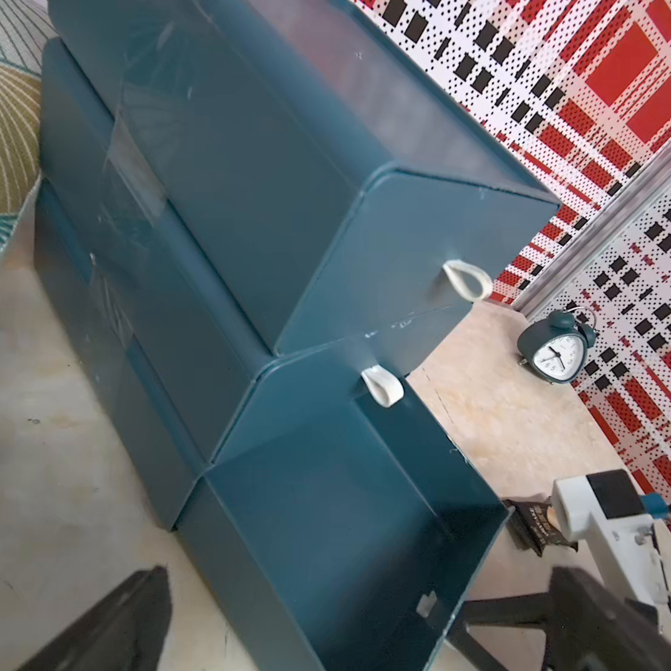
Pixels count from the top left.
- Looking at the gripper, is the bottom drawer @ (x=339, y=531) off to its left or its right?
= left
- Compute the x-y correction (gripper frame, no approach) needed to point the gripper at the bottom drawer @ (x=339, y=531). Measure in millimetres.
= left: 11; down: 144
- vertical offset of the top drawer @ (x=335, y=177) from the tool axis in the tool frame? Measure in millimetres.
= up: 79
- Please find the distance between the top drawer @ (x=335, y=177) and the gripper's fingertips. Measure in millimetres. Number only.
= 96
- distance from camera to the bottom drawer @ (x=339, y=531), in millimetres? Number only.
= 288
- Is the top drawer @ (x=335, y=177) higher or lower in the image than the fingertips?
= higher
